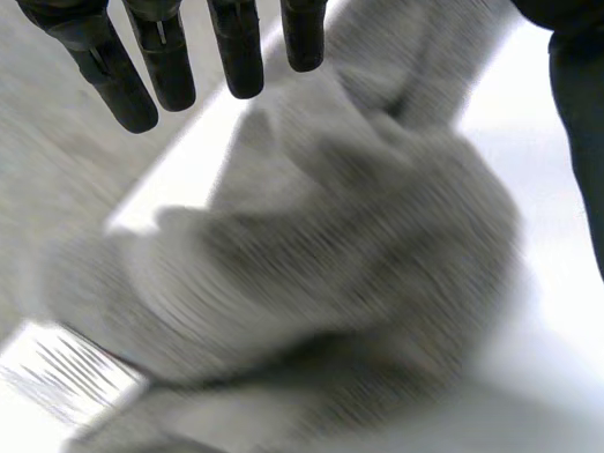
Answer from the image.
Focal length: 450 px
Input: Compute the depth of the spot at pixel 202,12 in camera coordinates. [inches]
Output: Roughly 32.9 inches.
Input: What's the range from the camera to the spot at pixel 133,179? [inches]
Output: It's about 29.9 inches away.
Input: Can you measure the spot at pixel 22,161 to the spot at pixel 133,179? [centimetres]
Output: About 15.8 centimetres apart.
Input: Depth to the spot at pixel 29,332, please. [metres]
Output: The camera is 0.615 metres from the spot at pixel 29,332.
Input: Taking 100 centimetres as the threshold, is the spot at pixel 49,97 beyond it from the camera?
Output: nope
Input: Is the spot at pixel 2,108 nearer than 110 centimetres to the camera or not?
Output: yep
